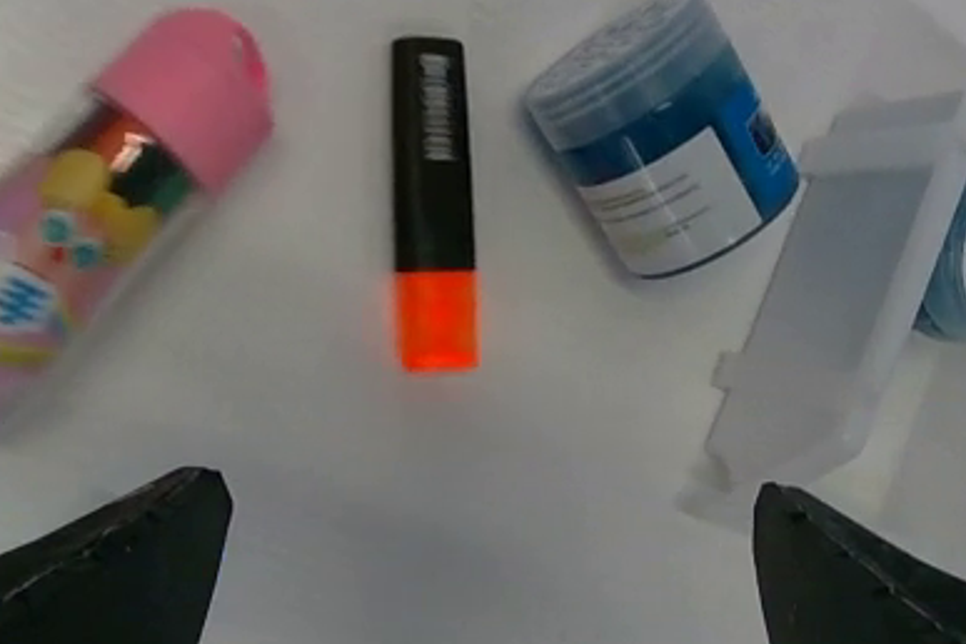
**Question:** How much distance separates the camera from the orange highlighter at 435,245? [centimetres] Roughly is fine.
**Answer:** 31 centimetres

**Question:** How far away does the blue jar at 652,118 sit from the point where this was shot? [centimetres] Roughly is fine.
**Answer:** 29 centimetres

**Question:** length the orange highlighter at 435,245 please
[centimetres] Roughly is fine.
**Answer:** 10 centimetres

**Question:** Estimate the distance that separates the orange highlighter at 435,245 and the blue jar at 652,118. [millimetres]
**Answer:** 77 millimetres

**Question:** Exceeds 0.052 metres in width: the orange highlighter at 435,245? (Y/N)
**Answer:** N

